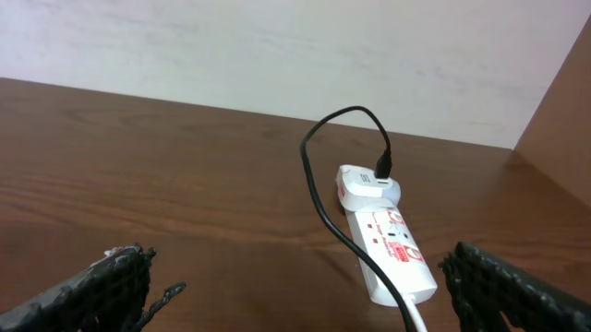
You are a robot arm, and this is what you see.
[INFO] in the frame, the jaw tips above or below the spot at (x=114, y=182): Below.
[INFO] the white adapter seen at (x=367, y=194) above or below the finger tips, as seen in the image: Above.
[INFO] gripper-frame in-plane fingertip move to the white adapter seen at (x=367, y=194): Right: 84 mm, down: 102 mm.
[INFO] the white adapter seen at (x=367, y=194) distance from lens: 342 mm.
